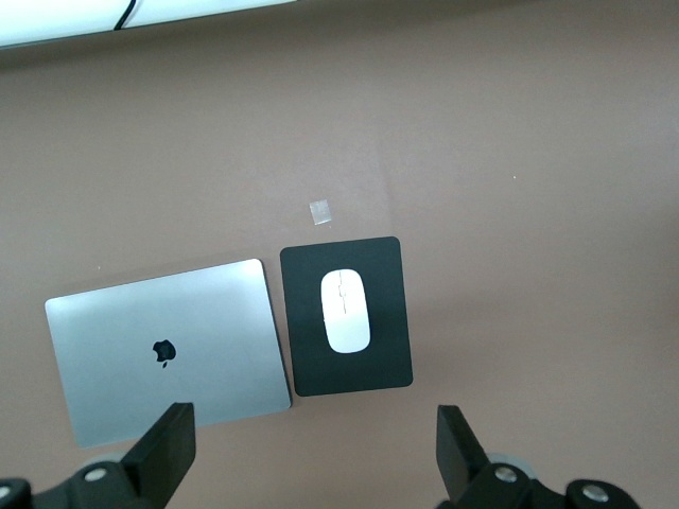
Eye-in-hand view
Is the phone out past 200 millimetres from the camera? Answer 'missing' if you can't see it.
missing
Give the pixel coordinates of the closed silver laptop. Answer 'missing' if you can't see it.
x=171, y=351
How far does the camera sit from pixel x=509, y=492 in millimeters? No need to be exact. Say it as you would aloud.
ninety-seven millimetres
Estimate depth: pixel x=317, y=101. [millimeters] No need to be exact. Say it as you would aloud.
five hundred fifty millimetres
